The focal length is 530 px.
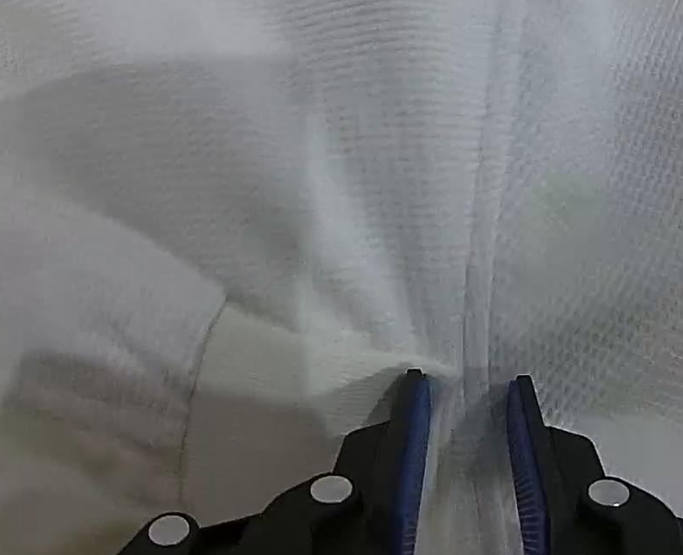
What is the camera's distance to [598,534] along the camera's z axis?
2.60 inches

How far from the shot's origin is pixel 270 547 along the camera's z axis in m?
0.069

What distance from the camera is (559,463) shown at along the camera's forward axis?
81mm

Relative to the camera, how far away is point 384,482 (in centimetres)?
8.0
